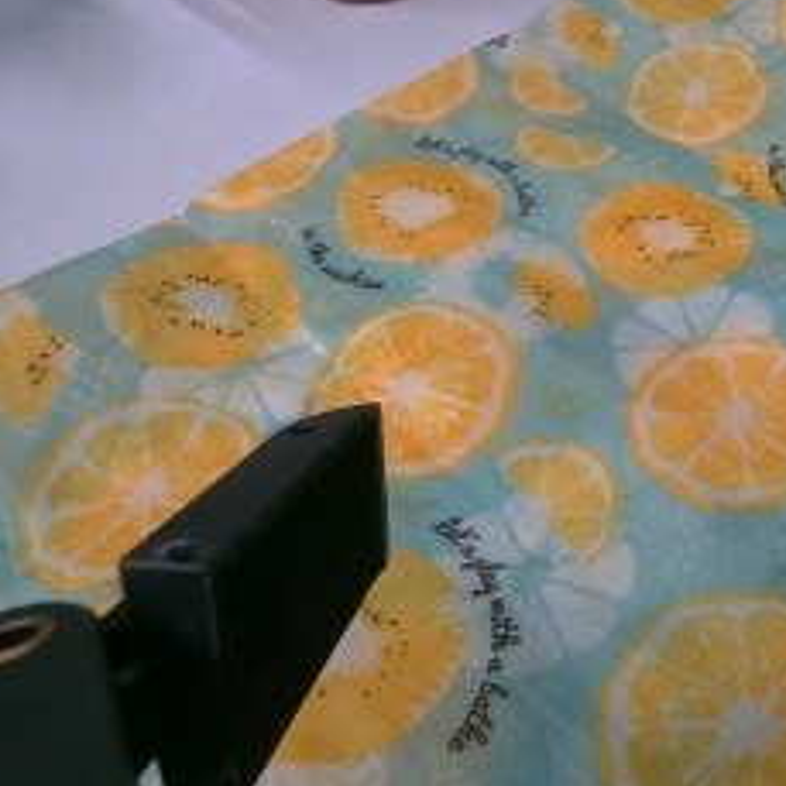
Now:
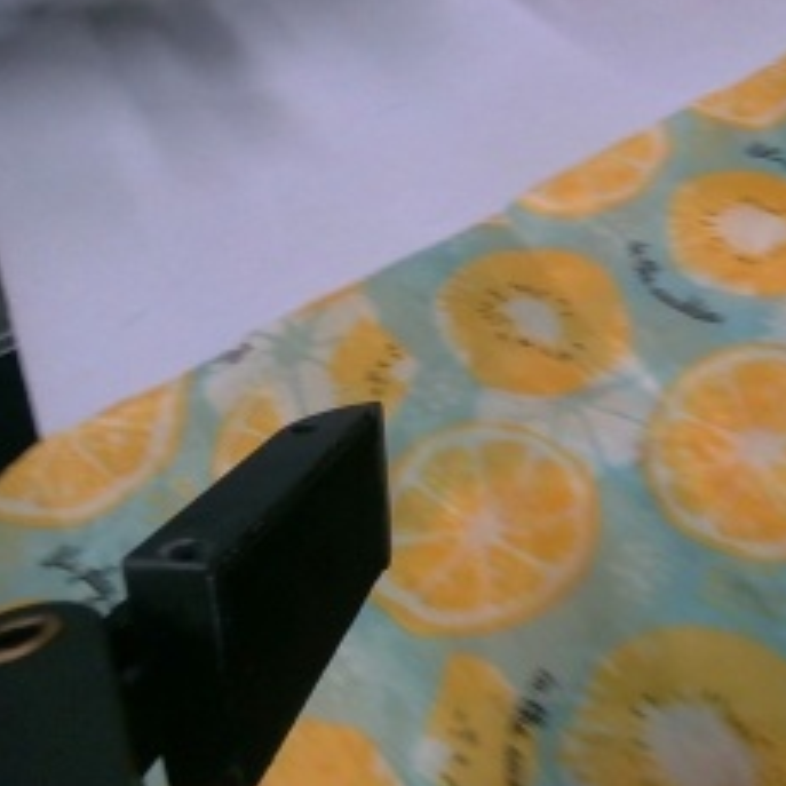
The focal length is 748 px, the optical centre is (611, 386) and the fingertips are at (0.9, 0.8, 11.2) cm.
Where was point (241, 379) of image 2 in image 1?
out of view
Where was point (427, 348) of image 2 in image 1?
[91, 336]
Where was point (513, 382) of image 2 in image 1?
[182, 359]
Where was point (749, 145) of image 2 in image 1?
[417, 139]
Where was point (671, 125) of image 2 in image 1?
[342, 125]
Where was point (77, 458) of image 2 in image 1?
out of view
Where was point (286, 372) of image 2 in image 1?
out of view
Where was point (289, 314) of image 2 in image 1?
out of view
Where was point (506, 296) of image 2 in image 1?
[179, 286]
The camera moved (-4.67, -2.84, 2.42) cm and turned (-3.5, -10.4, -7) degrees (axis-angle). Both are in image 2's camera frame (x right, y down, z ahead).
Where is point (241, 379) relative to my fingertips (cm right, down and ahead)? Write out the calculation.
Match in image 1: out of view, so can't triangulate
Depth ≈ 17.9 cm
Right of the camera = (x − centre x) × depth ÷ focal length = (241 − 611) × 17.9 ÷ 748 = -8.9 cm
Down from the camera = (y − centre y) × depth ÷ focal length = (379 − 386) × 17.9 ÷ 748 = -0.2 cm
From the fingertips = (right, down, depth) − fingertips = (-8.9, -0.2, 17.9) − (0.9, 0.8, 11.2) = (-9.8, -1.0, 6.7) cm
Between the fingers? no
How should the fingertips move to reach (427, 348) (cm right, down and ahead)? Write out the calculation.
Match in image 1: (91, 336)
Lens distortion: small
Corrected for the turn = (91, 336) rotated by (3.5, 10.4, 7) degrees = (280, 247)
Shift in x = 280 − 427 = -147 px
Pixels from centre = 280 − 611 = -331 px
Depth = (focal length × move right − pixels from centre × move ahead) ÷ shift = (748 × (-4.67) − (-331) × 2.42) ÷ (-147) = (-3493.16 − (-801.02)) ÷ (-147) = -2692.14 ÷ (-147) = 18.3 cm
Right of the camera = (x − centre x) × depth ÷ focal length = (427 − 611) × 18.3 ÷ 748 = -4.5 cm
Down from the camera = (y − centre y) × depth ÷ focal length = (348 − 386) × 18.3 ÷ 748 = -0.9 cm
From the fingertips = (right, down, depth) − fingertips = (-4.5, -0.9, 18.3) − (0.9, 0.8, 11.2) = (-5.4, -1.7, 7.1) cm
Between the fingers? no
